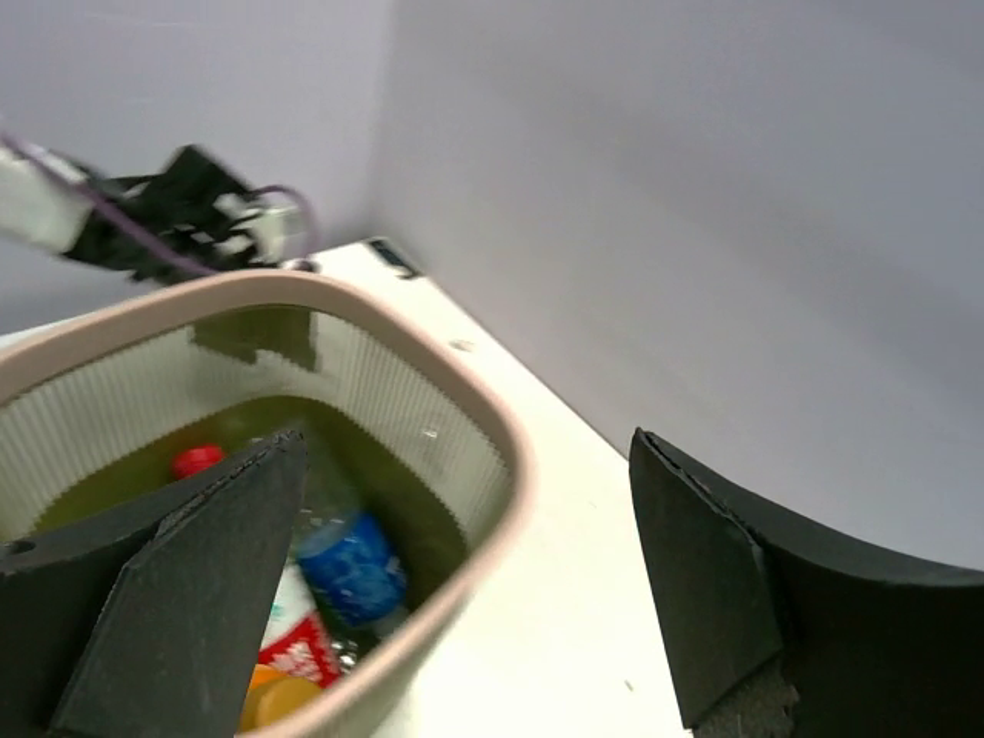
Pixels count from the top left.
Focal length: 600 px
The lateral shift required before the jaws line up with the blue-labelled bottle is 0.10 m left.
For the fingers to line up with the bin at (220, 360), the hand should shift 0.18 m left.
The forward offset of the bin from the gripper's fingertips along the gripper's pointing direction is 0.19 m.
